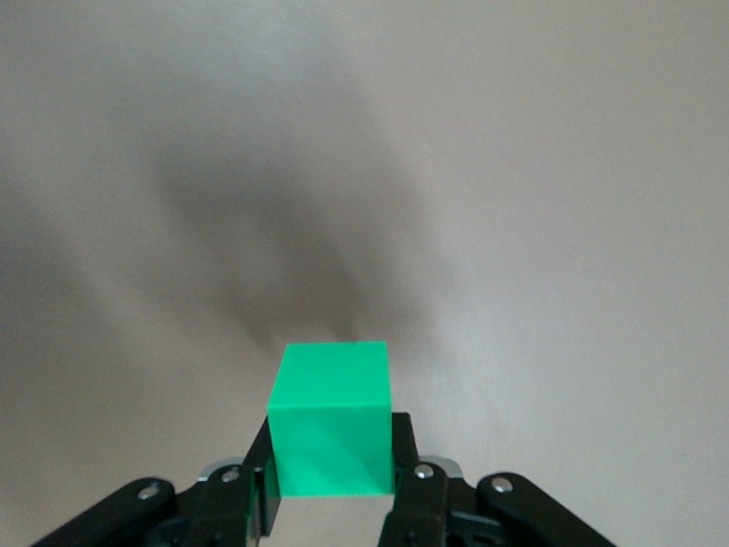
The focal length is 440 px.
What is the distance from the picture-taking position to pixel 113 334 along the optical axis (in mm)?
222

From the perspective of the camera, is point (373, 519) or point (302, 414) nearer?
point (302, 414)

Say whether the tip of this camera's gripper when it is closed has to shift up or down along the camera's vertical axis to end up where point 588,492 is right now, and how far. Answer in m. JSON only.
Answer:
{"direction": "down", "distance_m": 0.050}

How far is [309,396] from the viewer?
4.97 inches

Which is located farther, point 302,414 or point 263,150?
point 263,150

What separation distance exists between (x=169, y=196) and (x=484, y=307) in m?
0.165

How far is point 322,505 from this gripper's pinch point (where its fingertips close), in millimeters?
84

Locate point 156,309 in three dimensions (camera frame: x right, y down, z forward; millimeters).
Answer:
(-106, 17, 221)

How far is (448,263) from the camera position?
0.708 ft

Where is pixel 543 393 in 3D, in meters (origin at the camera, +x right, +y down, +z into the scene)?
(0.087, 0.059, 0.217)

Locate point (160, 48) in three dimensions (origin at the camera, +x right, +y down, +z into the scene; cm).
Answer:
(-10.1, -11.1, 21.4)

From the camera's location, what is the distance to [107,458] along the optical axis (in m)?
0.225

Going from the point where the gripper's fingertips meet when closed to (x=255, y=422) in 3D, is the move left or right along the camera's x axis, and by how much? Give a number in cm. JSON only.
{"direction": "left", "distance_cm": 4.6}

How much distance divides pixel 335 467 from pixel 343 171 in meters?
0.138

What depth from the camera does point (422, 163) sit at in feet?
0.700

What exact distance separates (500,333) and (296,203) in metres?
0.119

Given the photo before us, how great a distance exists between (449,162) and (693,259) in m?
0.127

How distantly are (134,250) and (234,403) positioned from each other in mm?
92

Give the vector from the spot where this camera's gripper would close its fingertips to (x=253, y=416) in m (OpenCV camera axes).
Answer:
(-0.047, 0.012, 0.058)

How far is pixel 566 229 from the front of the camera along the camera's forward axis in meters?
0.213

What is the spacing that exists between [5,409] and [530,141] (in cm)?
29.7

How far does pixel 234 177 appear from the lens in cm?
21.6

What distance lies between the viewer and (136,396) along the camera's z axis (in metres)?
0.223

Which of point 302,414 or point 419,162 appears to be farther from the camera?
point 419,162

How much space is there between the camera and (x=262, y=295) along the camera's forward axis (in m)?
0.219
